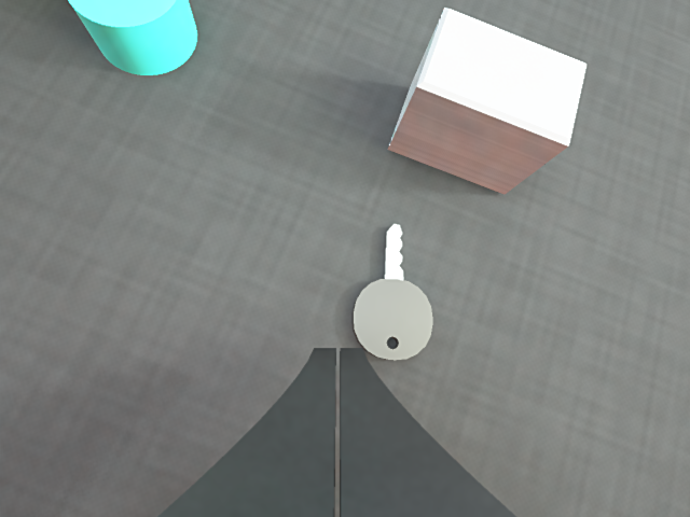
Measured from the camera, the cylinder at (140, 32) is 12.6 cm away.
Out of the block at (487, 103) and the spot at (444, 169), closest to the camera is the block at (487, 103).
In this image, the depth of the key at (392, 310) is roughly 13.1 cm.
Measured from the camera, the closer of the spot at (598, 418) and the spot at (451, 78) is the spot at (451, 78).
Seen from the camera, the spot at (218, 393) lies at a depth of 12.2 cm.
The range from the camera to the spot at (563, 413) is 13.4 cm.
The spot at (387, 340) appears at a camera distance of 13.2 cm.
